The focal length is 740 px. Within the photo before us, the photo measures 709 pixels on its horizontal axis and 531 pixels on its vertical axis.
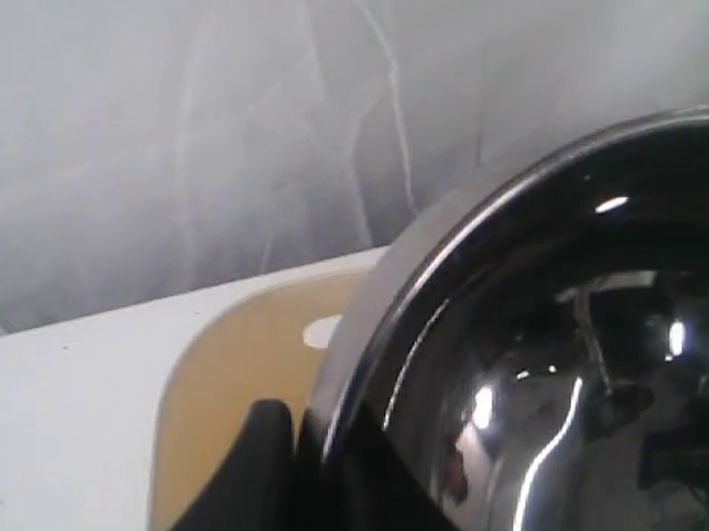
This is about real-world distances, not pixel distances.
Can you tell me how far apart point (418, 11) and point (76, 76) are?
0.179 m

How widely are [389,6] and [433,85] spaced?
67mm

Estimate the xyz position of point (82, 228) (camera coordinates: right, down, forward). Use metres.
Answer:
(-0.175, -0.024, 0.471)

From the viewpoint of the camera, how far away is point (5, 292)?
50.9cm

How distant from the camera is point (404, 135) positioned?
466 mm

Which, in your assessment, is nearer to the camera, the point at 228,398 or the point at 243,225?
the point at 228,398

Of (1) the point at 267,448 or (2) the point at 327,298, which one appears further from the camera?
(2) the point at 327,298

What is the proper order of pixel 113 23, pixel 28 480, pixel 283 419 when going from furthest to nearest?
pixel 28 480
pixel 113 23
pixel 283 419

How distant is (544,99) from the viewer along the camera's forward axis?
468 millimetres

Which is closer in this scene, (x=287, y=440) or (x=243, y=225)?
(x=287, y=440)

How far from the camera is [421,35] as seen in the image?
404 mm

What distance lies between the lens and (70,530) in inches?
15.06

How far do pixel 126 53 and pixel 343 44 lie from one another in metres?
0.112

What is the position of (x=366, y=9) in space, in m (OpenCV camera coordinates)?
(0.006, -0.130, 0.381)

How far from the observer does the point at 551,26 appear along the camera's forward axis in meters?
0.421

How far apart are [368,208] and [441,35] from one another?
0.145 meters

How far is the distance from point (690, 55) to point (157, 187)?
33.1 cm

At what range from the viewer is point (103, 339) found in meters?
0.448

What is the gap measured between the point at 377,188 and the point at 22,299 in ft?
0.867

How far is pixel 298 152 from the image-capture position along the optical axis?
457 millimetres

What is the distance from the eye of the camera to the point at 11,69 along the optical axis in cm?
36.2

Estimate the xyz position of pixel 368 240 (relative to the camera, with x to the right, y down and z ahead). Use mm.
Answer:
(10, -18, 549)

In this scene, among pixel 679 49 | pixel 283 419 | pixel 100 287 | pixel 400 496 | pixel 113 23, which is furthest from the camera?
pixel 100 287
